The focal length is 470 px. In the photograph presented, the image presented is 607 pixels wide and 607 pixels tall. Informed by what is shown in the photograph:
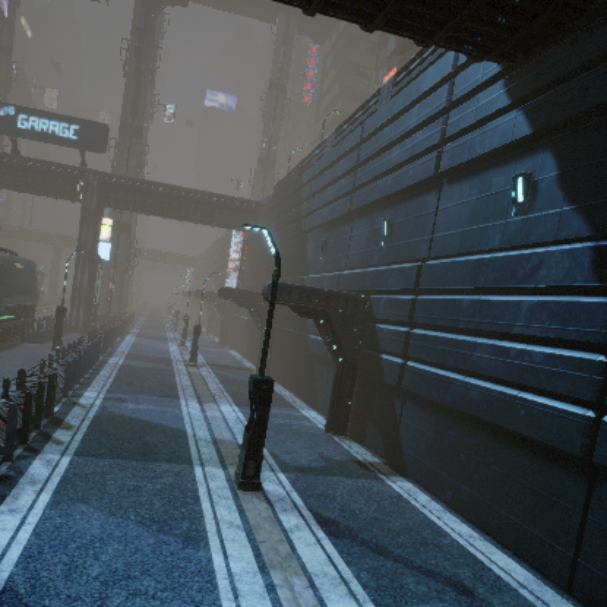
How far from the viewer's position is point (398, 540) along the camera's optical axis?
29.0 ft

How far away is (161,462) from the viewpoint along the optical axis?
10.5 metres

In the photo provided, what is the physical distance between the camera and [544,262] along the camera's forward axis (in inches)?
380

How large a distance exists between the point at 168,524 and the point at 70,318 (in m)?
30.5

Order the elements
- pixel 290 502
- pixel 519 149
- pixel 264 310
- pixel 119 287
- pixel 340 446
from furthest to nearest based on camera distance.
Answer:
pixel 119 287 → pixel 264 310 → pixel 340 446 → pixel 519 149 → pixel 290 502

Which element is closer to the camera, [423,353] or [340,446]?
[423,353]

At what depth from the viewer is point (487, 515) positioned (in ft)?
32.7

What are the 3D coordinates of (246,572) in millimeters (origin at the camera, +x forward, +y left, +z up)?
(6693, 870, -4082)

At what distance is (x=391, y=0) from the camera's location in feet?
32.0

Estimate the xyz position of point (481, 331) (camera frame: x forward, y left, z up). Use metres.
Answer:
(10.96, -3.87, -0.68)

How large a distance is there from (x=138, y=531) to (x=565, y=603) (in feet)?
23.1

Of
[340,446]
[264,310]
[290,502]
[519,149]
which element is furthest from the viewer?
[264,310]

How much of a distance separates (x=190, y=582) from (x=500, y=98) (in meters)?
11.9

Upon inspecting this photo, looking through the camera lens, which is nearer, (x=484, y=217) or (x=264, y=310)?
(x=484, y=217)

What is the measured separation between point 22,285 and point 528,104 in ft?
95.0

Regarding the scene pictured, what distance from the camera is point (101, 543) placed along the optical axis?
6646 millimetres

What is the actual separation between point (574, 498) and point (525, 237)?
5.14 meters

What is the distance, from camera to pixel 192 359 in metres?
26.3

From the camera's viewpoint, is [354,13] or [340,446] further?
[340,446]

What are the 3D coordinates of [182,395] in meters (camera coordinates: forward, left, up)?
(18.40, 5.01, -3.81)

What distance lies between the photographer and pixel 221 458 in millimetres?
11699

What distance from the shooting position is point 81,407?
46.0ft

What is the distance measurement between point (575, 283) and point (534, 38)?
207 inches
